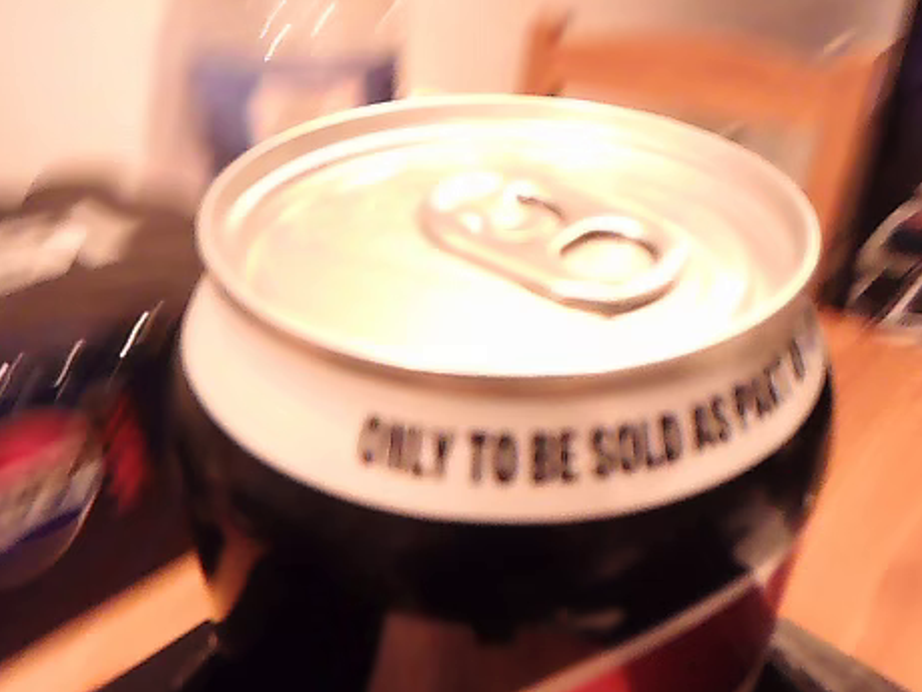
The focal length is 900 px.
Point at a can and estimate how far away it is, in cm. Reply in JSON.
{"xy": [504, 398], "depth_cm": 6.0}
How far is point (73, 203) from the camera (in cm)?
54.2
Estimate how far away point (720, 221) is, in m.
0.075
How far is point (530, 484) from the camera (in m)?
0.061
